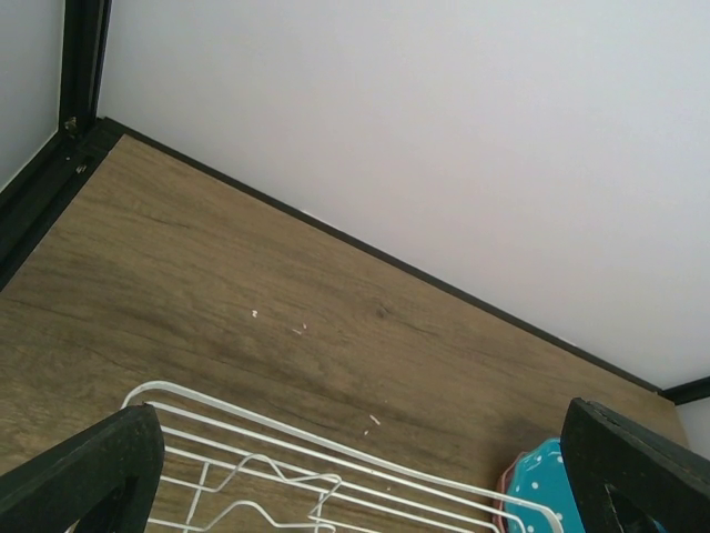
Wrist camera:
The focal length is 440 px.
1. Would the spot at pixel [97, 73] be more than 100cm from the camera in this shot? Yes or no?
no
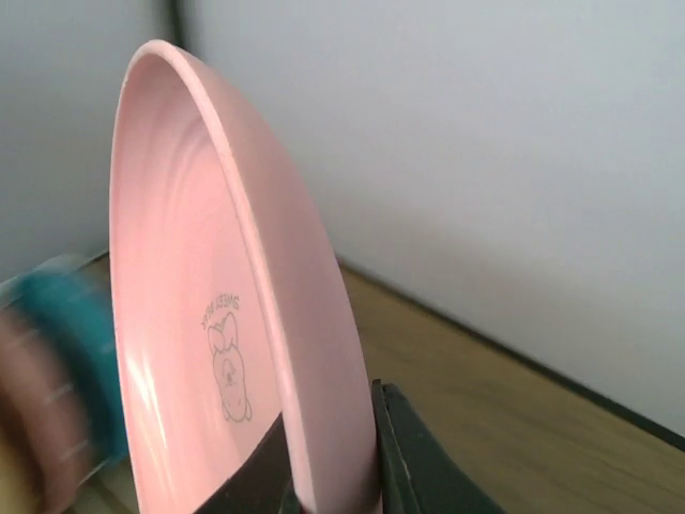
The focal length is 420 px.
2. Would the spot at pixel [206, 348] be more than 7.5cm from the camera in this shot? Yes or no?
yes
